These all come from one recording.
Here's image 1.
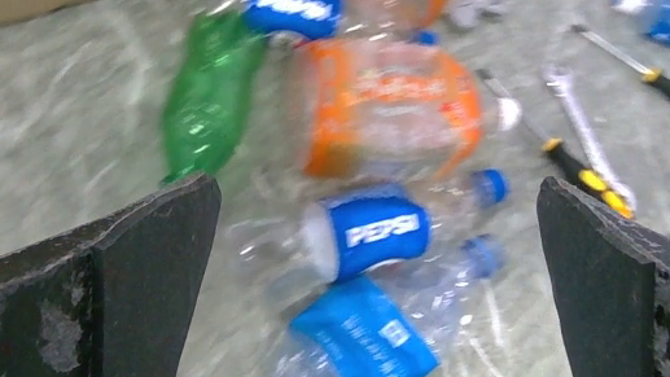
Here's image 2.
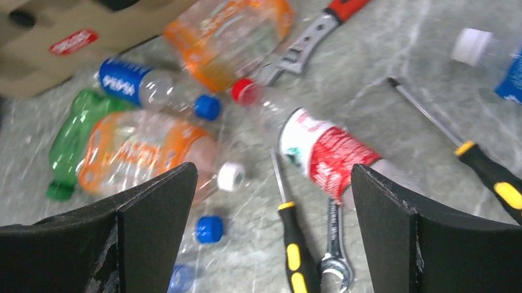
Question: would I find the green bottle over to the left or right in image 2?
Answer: Left

